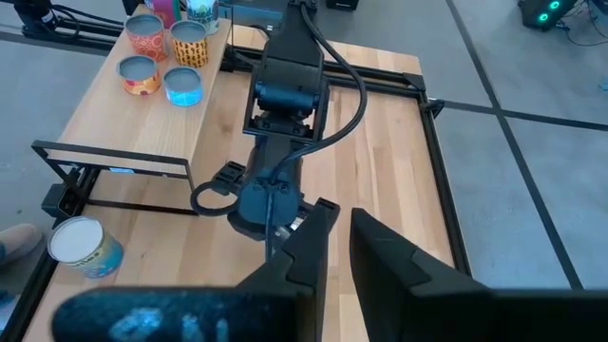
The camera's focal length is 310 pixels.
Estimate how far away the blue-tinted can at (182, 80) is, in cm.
54.2
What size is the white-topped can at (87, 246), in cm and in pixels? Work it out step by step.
True span ≈ 11.3 cm
Endpoints: (56, 229), (120, 264)
Span in the image = √((120 - 56)² + (264 - 229)²) = 73 px
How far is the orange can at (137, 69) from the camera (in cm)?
51.9
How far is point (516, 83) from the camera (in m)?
2.495
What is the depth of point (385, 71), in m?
0.880
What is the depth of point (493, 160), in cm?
199.1
